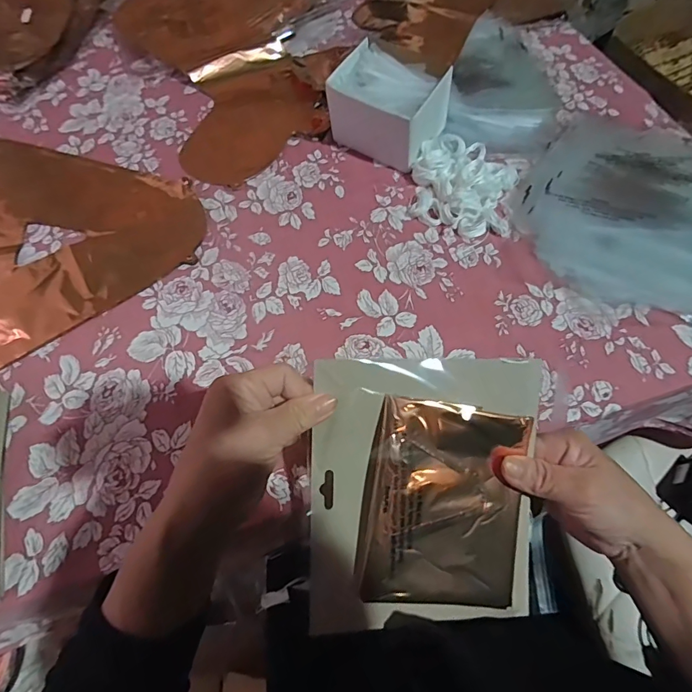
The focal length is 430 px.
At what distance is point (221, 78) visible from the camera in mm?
603

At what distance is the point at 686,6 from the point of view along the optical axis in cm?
119.3

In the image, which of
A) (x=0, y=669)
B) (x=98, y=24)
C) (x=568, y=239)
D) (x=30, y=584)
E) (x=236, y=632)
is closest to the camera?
(x=30, y=584)

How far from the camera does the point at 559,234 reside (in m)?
0.461

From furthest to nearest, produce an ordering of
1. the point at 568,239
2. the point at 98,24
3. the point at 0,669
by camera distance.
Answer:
1. the point at 98,24
2. the point at 0,669
3. the point at 568,239

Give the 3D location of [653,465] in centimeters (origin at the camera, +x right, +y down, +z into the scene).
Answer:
(47.8, 18.6, 66.4)

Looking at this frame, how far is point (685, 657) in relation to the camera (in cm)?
30.2

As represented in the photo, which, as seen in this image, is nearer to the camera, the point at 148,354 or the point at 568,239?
the point at 148,354

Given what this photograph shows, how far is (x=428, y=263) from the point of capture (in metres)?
0.455

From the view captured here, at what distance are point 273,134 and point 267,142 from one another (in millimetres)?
16

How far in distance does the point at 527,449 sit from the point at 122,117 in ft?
2.093

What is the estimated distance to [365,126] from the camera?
494 mm

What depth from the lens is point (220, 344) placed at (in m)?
0.411

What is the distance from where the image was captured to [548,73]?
1.985ft

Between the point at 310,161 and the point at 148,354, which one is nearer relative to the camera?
the point at 148,354

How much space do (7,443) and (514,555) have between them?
422mm

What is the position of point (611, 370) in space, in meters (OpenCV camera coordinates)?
(0.242, 0.022, 0.389)

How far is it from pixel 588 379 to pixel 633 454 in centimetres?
40.3

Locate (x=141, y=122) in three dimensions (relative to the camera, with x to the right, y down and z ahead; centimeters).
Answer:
(-27.3, -29.8, 56.9)

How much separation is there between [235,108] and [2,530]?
1.775ft

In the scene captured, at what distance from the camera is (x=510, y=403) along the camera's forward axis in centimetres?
30.8

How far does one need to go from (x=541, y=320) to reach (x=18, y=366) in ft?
1.643

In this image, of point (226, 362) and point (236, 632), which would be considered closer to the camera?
point (226, 362)
